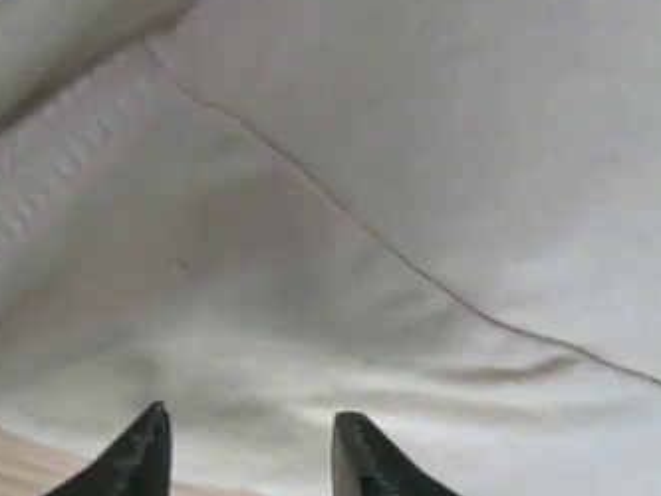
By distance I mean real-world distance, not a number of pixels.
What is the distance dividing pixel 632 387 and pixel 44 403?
0.126 metres

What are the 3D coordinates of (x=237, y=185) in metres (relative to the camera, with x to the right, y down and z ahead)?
(-0.015, -0.010, 0.129)

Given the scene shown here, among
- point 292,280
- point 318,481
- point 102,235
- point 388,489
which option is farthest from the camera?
point 318,481

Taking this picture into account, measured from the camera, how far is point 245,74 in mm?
116

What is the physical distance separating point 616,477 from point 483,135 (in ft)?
0.393

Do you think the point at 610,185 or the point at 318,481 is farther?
the point at 318,481

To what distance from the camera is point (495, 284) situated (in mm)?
149

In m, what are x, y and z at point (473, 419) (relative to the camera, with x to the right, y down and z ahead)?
(0.033, 0.040, 0.179)

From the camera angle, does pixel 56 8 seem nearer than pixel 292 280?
Yes

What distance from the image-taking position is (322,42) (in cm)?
11.4

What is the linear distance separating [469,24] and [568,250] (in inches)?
1.98

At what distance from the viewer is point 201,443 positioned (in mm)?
176

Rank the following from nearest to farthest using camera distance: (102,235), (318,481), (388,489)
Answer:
(388,489) < (102,235) < (318,481)

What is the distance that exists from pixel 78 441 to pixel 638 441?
13.2cm

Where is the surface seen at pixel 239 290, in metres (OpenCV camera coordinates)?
(-0.017, 0.008, 0.144)

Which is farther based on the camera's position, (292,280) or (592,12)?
(292,280)

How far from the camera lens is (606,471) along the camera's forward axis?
0.200 m

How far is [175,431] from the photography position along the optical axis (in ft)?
0.559

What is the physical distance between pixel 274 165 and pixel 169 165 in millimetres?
17

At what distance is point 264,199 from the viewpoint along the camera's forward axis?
132 millimetres

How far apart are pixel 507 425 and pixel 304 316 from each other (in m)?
0.062

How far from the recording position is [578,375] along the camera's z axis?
0.170m

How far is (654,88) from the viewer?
123mm
